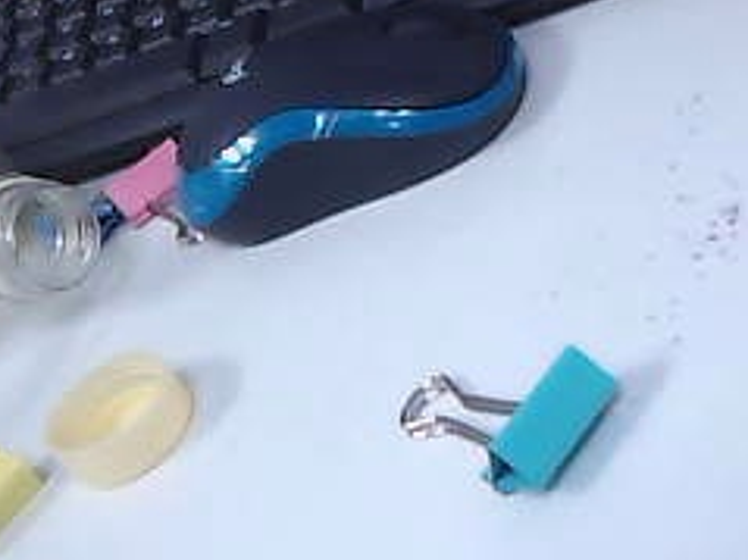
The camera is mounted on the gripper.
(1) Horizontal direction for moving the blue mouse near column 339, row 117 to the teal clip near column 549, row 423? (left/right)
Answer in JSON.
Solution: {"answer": "right"}
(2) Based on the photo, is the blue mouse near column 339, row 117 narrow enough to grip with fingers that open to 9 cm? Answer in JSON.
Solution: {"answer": true}
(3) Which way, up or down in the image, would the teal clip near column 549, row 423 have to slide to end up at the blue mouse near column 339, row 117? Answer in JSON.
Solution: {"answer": "up"}
